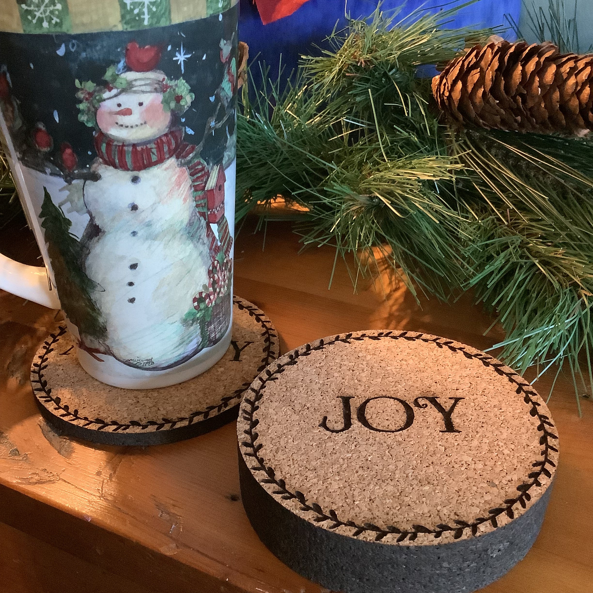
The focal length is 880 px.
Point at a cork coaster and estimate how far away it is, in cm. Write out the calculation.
Pixel: (150, 405)
Opposite edges: (40, 408), (278, 355)
Apparent span = sqrt((278 - 40)^2 + (408 - 355)^2) = 244 px
True span: about 9.8 cm
Distance = focal length * true span / apparent span = 880 * 9.8 / 244 = 35.3 cm
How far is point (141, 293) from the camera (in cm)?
32.6
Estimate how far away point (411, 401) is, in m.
0.32
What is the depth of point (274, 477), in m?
0.29
